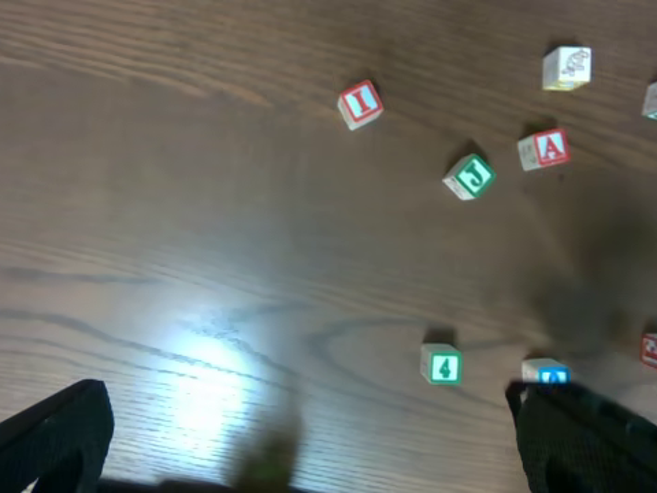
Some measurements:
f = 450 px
Aligning the TCP with the green cube at pixel (470,174) requires a shift to the right.
Aligning the TCP with the blue-faced cube at pixel (544,370) requires a shift to the right.
